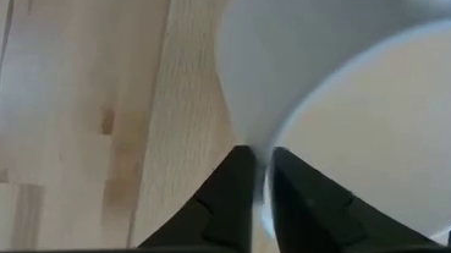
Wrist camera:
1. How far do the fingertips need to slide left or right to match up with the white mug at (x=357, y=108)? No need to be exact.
right: 4 cm
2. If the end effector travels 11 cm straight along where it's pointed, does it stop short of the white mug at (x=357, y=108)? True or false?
false
